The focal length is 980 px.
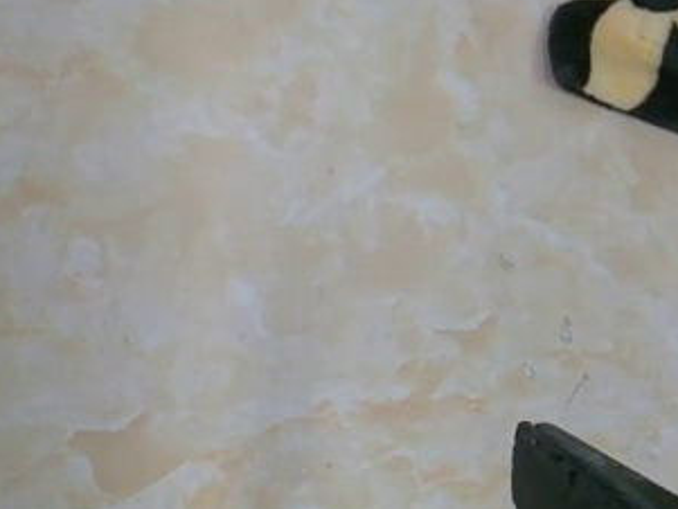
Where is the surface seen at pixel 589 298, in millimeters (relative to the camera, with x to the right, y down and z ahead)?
(103, 19, 423)

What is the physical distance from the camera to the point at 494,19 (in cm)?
45.5

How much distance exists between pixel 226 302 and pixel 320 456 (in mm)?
70

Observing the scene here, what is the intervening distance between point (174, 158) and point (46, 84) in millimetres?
60

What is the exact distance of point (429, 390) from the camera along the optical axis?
39.1 cm

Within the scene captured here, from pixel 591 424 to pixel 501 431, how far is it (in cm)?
3.9

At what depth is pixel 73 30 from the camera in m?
0.400

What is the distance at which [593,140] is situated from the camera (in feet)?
1.469

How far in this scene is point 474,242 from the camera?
0.417 meters

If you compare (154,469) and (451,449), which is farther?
(451,449)

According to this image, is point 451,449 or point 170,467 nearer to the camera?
point 170,467

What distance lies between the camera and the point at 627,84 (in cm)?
44.9

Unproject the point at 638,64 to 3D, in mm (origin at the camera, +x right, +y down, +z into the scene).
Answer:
(129, -82, 450)

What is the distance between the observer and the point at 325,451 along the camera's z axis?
0.372 metres

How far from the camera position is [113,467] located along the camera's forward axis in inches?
13.75

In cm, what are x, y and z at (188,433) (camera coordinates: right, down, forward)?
(-5.8, 6.8, 36.0)

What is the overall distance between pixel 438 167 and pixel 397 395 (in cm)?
10.1

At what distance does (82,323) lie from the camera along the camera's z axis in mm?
363

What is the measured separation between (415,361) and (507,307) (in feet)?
0.156

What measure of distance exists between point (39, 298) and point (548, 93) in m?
0.240
